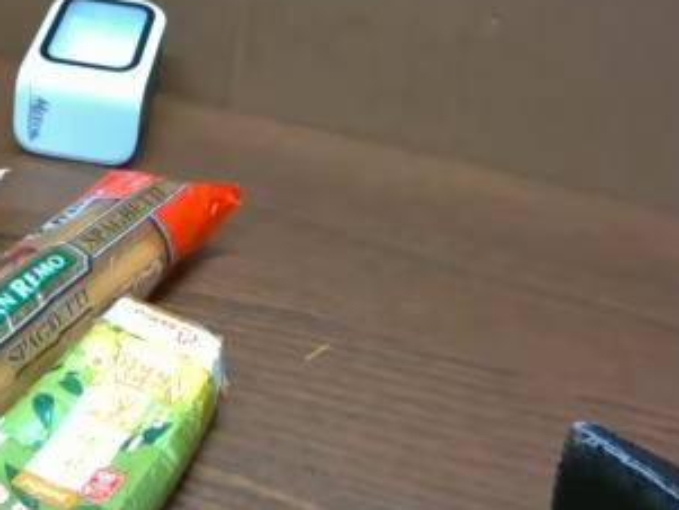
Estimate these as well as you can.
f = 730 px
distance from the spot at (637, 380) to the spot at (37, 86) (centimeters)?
39.7cm
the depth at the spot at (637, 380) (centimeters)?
42.6cm
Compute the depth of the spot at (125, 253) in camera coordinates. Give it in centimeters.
34.2cm
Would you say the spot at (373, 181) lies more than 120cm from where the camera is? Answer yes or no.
no
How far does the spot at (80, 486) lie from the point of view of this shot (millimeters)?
247mm
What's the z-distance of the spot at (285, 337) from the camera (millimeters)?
387mm
